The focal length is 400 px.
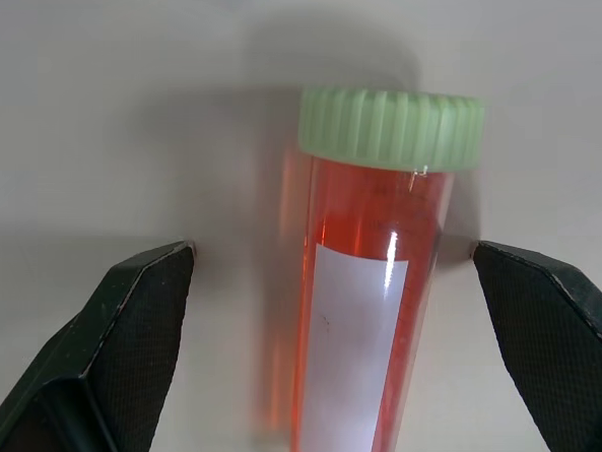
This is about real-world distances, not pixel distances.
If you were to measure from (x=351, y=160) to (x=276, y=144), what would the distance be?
0.034 metres

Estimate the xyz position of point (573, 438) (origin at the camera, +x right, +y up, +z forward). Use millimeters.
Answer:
(45, -35, 66)

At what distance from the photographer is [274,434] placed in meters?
0.134

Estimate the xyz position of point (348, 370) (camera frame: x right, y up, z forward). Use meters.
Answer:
(0.011, -0.032, 0.089)

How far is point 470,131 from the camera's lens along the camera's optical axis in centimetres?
8.0

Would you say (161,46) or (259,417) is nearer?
(161,46)

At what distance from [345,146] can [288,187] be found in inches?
1.36

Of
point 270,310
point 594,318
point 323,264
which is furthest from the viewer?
point 270,310

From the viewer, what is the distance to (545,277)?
73mm

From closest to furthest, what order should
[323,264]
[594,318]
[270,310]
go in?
[594,318] < [323,264] < [270,310]

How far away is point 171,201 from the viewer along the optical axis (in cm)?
10.7

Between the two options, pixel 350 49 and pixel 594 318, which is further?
pixel 350 49

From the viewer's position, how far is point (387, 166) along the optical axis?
2.84 inches

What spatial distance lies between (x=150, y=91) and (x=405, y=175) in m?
0.065

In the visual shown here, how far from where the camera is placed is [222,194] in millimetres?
106

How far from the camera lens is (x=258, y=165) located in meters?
0.103

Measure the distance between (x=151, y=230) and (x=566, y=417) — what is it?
100mm

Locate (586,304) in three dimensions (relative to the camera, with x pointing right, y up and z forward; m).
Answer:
(0.047, -0.013, 0.065)

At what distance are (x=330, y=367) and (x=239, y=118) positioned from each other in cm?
6.3

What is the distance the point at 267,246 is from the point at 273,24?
5.6 cm

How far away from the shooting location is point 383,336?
3.42 inches

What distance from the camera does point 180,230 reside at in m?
0.109

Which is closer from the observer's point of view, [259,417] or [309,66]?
[309,66]
